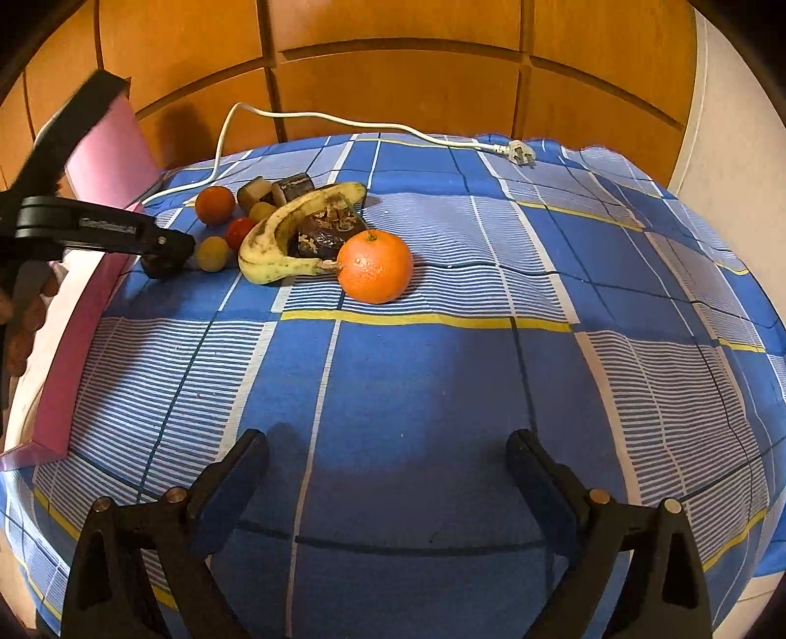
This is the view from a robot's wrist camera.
true width of the orange near (375, 260): 1.4 inches.
